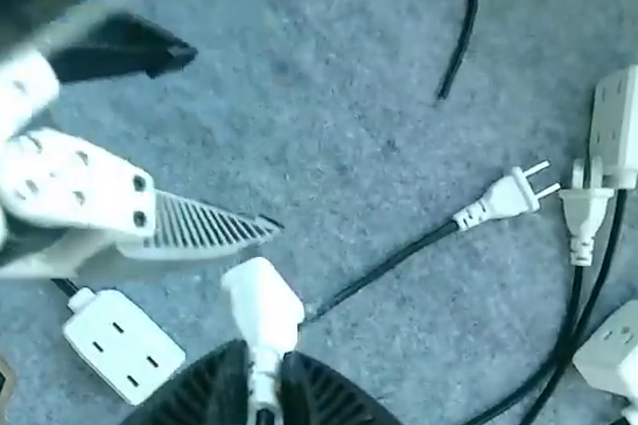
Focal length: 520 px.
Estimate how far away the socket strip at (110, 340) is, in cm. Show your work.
True span ~ 3.2 cm
Edges: (88, 364), (141, 309)
Span in pixels = sqrt((141 - 88)**2 + (364 - 309)**2) = 76 px
Distance = focal length * true span / span in pixels = 520 * 3.2 / 76 = 21.9 cm
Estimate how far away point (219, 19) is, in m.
0.255
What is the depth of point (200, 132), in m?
0.253
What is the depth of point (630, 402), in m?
0.264
